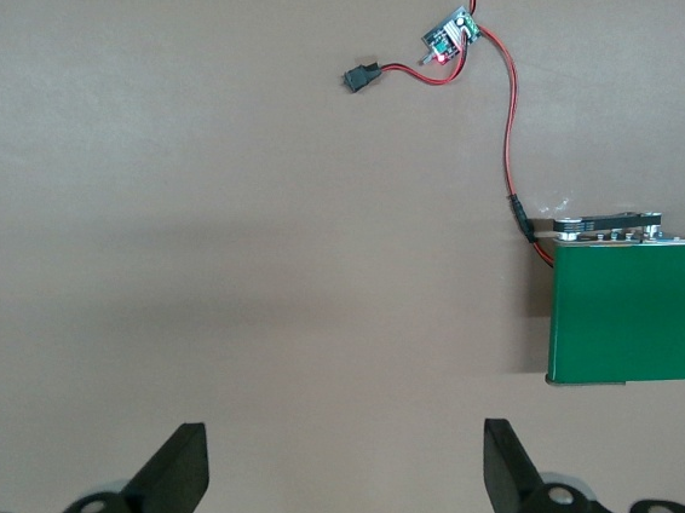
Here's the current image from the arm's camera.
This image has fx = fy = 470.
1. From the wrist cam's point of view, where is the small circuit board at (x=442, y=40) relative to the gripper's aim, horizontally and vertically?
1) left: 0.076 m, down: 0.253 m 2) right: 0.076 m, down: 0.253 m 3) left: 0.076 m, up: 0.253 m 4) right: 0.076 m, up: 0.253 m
4) right: 0.076 m, up: 0.253 m
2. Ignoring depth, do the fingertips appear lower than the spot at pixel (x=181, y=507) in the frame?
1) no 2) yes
1) no
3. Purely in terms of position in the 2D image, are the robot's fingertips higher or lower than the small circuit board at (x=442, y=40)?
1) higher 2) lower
2) lower
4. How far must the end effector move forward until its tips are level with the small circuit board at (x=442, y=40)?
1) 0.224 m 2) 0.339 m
2) 0.339 m
